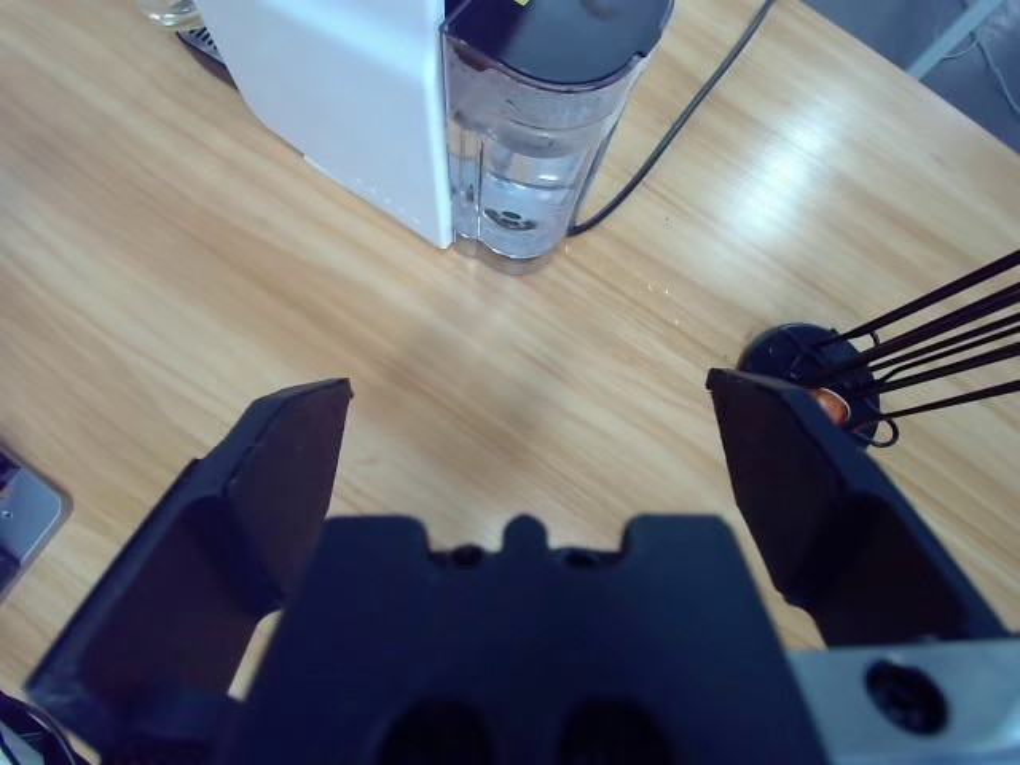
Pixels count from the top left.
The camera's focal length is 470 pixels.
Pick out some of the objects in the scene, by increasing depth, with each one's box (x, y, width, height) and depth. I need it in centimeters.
- white coffee machine: [196, 0, 477, 261]; 21.7 cm
- smartphone: [0, 448, 70, 151]; 27.2 cm

